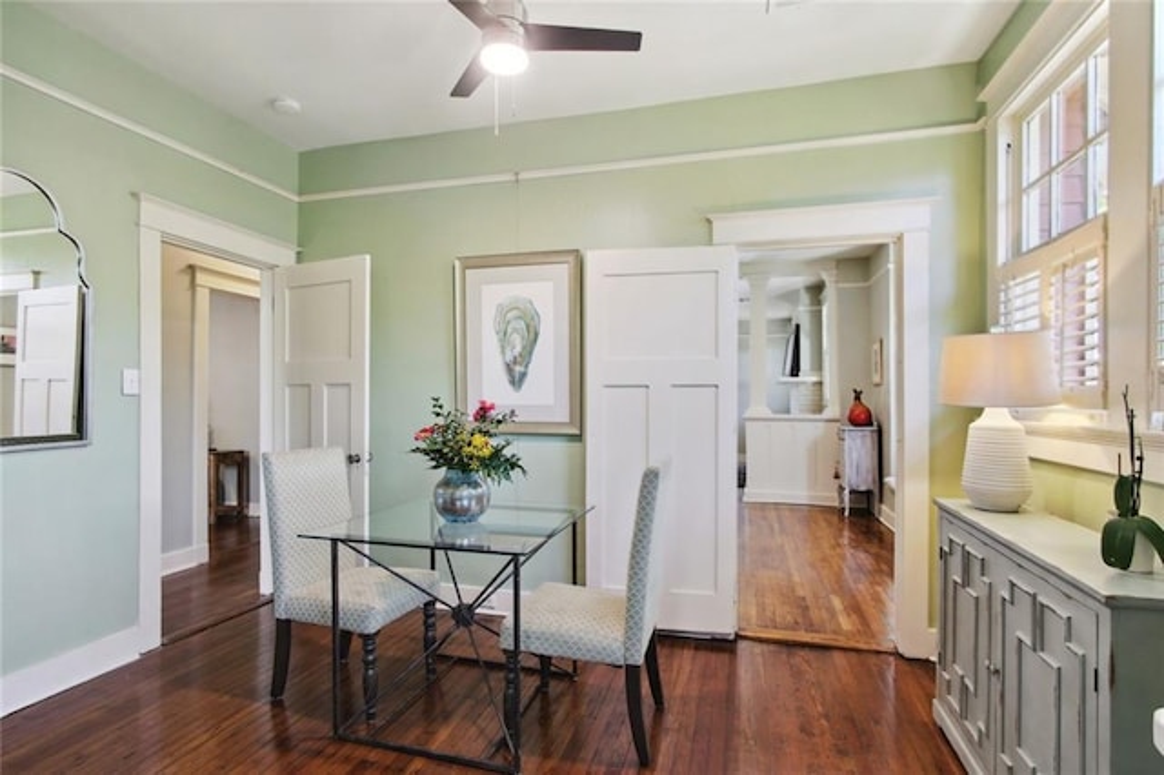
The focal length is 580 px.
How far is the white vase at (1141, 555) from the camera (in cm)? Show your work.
Edges: (1140, 533), (1132, 572)
Real size ~ 9.2 cm
Size in pixels = sqrt((1140 - 1132)**2 + (572 - 533)**2) = 40 px
Depth = focal length * real size / size in pixels = 580 * 9.2 / 40 = 133.4 cm
